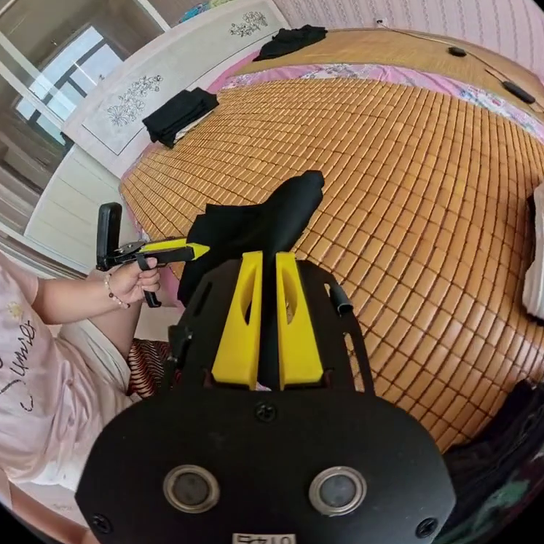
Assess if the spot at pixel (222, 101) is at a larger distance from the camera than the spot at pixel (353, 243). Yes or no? Yes
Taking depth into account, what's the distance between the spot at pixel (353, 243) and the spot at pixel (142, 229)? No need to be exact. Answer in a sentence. The segment joining the spot at pixel (353, 243) and the spot at pixel (142, 229) has a length of 28 inches.
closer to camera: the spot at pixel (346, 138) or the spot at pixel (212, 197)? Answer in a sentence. Depth-wise, of the spot at pixel (346, 138) and the spot at pixel (212, 197), the nearer is the spot at pixel (346, 138).
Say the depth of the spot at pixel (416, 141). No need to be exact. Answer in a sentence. The range from the camera to the spot at pixel (416, 141) is 13 inches.
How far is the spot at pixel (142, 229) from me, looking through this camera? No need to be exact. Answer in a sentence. The distance from the camera to the spot at pixel (142, 229) comes out to 25 inches.
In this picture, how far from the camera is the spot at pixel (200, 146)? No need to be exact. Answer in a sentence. The camera is separated from the spot at pixel (200, 146) by 27 inches.
